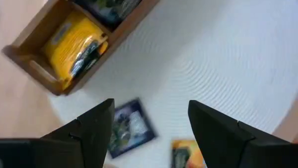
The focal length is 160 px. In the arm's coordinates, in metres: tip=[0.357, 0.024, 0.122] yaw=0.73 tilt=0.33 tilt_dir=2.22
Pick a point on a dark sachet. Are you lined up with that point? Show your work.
Dark sachet: at (130, 127)
Spot straight below the gripper: (145, 91)
Gap right in the picture: about -0.023 m
Gap up in the picture: about -0.052 m
Picture right, in the arm's axes = (cos(yaw), sin(yaw)) = (cos(0.73), sin(0.73)) = (0.745, 0.667)
Picture up, in the arm's axes = (-sin(yaw), cos(yaw)) = (-0.667, 0.745)
Move = gap right * picture right + gap up * picture up = -0.023 * (0.745, 0.667) + (-0.052) * (-0.667, 0.745) = (0.018, -0.054) m
Target = tip + move = (0.357, 0.024) + (0.018, -0.054) = (0.375, -0.030) m
Distance to move = sqrt(0.018^2 + (-0.054)^2) = 0.057 m
Lined up (within 0.02 m)? 0.057 >= 0.02, so no
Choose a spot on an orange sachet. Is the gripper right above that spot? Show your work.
Orange sachet: at (188, 153)
Spot straight below the gripper: (145, 91)
Gap right in the picture: about 0.064 m
Gap up in the picture: about -0.092 m
Picture right, in the arm's axes = (cos(yaw), sin(yaw)) = (cos(0.73), sin(0.73)) = (0.745, 0.667)
Picture up, in the arm's axes = (-sin(yaw), cos(yaw)) = (-0.667, 0.745)
Move = gap right * picture right + gap up * picture up = 0.064 * (0.745, 0.667) + (-0.092) * (-0.667, 0.745) = (0.109, -0.026) m
Target = tip + move = (0.357, 0.024) + (0.109, -0.026) = (0.466, -0.002) m
Distance to move = sqrt(0.109^2 + (-0.026)^2) = 0.112 m
Lined up (within 0.02 m)? 0.112 >= 0.02, so no
